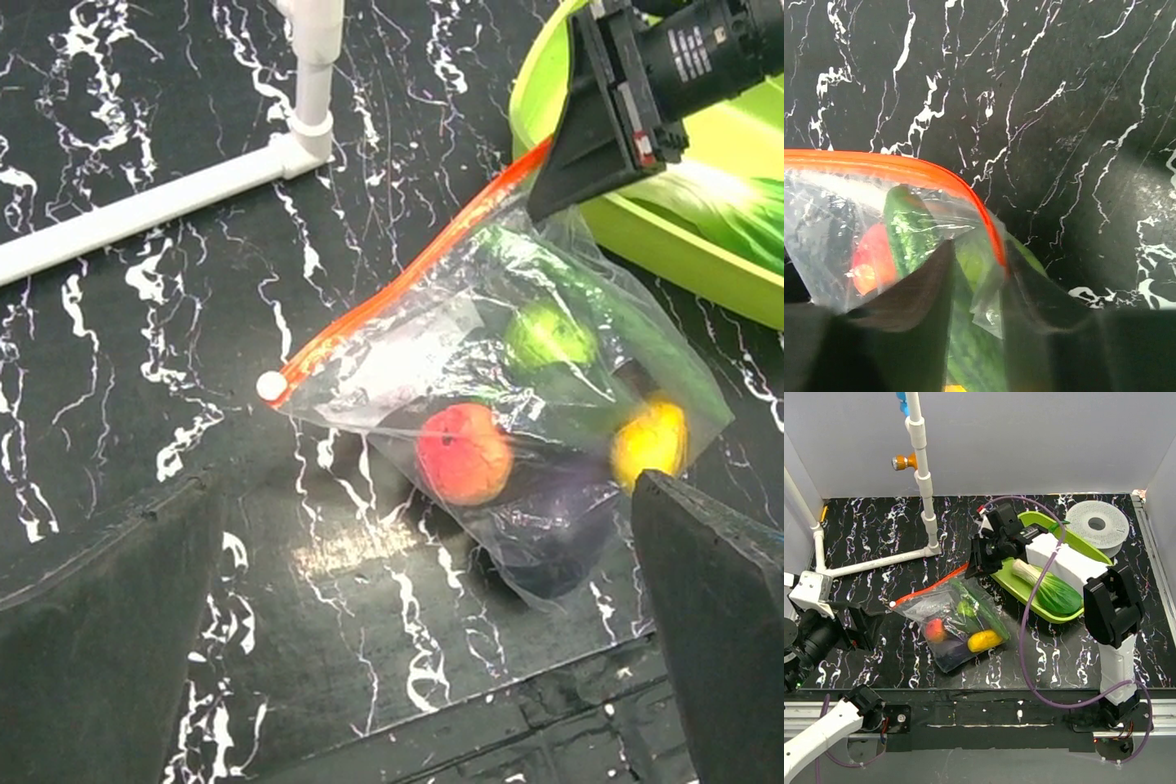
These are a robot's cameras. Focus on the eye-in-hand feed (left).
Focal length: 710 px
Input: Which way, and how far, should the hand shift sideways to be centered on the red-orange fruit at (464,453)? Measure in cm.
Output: The TCP must translate sideways to align with the red-orange fruit at (464,453), by 1.9 centimeters right.
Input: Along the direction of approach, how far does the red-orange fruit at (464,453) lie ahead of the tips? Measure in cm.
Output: Depth-wise, along the approach, the red-orange fruit at (464,453) lies in front of the fingers by 16.2 centimeters.
